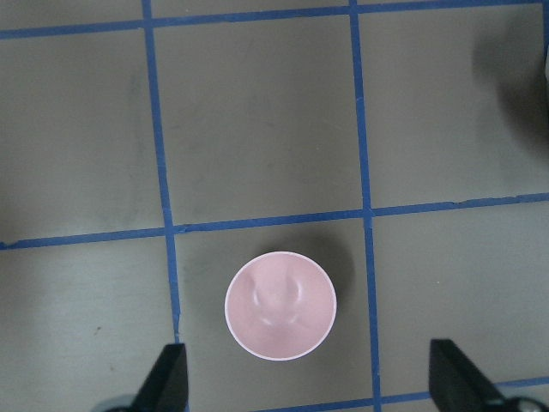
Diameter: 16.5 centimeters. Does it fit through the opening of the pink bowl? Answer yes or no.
No.
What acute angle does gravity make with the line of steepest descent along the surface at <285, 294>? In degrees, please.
86 deg.
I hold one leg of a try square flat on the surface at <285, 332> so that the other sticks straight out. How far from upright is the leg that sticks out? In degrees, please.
50 deg.
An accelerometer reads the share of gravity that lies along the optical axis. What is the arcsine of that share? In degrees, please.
85 deg.
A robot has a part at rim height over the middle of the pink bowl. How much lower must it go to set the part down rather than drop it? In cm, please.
4.7 centimeters.
